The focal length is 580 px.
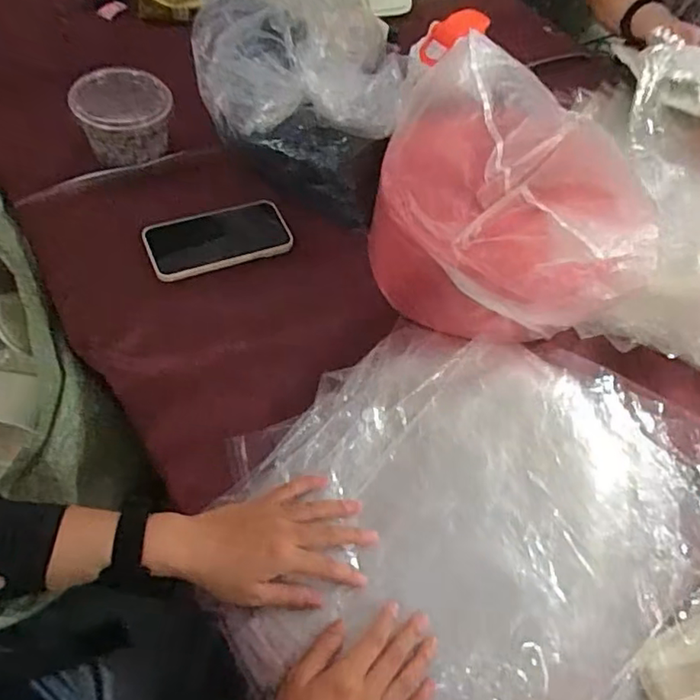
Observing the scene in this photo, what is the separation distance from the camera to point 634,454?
22.80 inches

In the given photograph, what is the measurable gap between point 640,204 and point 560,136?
4.75 inches

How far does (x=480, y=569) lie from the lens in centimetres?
51.3

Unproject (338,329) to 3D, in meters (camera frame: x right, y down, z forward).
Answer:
(-0.013, -0.022, 0.637)

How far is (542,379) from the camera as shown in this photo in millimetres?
601

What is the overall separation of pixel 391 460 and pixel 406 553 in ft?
0.277

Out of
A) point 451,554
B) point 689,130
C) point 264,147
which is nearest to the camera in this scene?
point 451,554

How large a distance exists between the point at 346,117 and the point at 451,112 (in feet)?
0.377

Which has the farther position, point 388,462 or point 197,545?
point 388,462

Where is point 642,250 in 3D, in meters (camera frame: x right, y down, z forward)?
(0.267, -0.091, 0.532)

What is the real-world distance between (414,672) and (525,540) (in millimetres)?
150

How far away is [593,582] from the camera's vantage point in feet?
1.674

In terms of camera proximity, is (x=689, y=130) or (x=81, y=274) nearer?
(x=81, y=274)

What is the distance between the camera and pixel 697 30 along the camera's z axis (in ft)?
2.800

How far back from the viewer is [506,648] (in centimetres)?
48.1

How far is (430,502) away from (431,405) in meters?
0.095

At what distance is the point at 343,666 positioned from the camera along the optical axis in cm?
43.6

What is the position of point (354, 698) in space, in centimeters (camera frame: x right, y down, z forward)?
(0.4, 25.4, 42.5)

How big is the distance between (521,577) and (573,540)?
61mm

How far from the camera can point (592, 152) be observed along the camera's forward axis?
0.613m

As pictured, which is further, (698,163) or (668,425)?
(698,163)

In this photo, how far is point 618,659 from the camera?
0.479 m

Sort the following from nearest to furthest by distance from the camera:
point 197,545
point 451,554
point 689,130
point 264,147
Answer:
point 197,545
point 451,554
point 264,147
point 689,130
